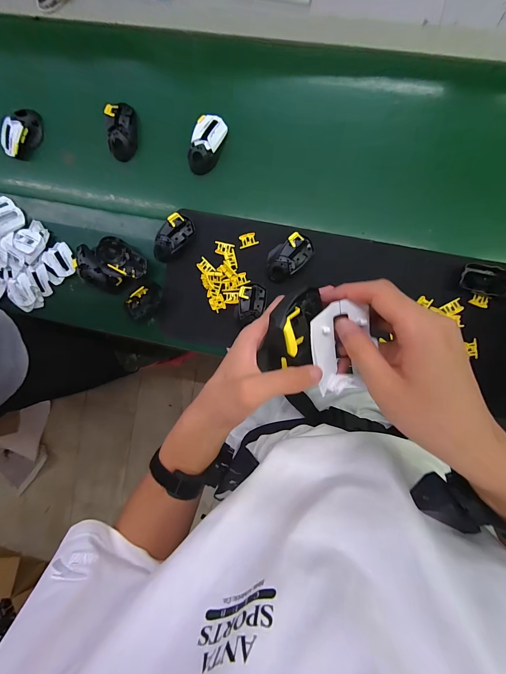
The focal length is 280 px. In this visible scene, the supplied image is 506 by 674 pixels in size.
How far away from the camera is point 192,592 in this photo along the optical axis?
189 mm

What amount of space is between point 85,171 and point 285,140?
54.2 cm

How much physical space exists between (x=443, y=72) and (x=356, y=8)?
22.5 cm

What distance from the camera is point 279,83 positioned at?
2.093 feet

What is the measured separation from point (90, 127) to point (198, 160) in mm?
350

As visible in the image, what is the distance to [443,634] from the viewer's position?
0.151 meters

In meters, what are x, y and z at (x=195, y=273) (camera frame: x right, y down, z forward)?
(-0.137, -0.151, 0.661)

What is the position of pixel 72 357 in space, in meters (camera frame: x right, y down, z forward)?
(-0.549, 0.061, 0.843)

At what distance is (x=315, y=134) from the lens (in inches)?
25.90

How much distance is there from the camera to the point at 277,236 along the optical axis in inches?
24.75

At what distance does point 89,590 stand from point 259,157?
82.7cm

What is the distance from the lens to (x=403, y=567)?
18.1cm

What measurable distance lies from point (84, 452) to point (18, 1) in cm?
189.9

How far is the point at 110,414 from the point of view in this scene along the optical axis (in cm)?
163.5

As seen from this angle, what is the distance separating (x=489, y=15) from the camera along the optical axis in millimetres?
550

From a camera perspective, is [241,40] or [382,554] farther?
[241,40]

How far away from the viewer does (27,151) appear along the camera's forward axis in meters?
0.707

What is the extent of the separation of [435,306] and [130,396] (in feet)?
5.143

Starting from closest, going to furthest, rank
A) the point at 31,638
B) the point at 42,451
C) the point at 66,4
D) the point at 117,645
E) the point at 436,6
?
the point at 117,645, the point at 31,638, the point at 436,6, the point at 66,4, the point at 42,451

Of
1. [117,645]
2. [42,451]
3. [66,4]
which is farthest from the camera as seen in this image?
[42,451]

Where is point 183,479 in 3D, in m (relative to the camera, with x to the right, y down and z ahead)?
(-0.068, 0.140, 0.272)

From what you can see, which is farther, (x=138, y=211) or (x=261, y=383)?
(x=138, y=211)

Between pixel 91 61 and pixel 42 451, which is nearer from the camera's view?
pixel 91 61
